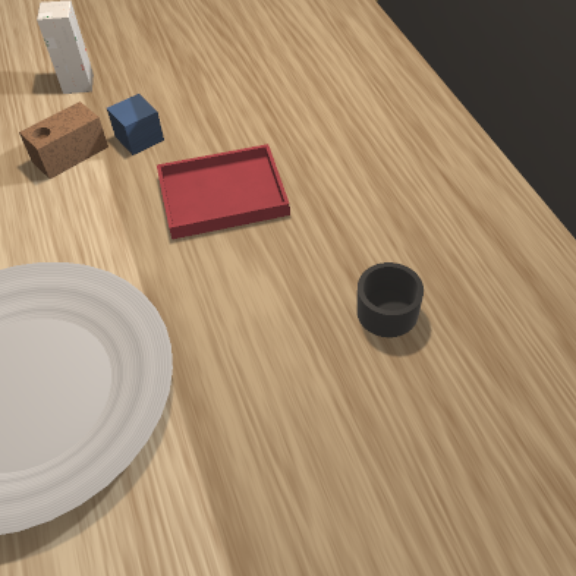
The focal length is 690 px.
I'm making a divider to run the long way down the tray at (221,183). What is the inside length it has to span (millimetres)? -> 104 mm
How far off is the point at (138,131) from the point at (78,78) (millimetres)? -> 124 mm
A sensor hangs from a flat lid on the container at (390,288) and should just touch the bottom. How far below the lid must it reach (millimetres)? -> 31 mm
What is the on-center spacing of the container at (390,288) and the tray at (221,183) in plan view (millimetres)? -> 202 mm
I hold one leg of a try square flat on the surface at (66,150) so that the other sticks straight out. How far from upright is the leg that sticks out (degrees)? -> 90 deg
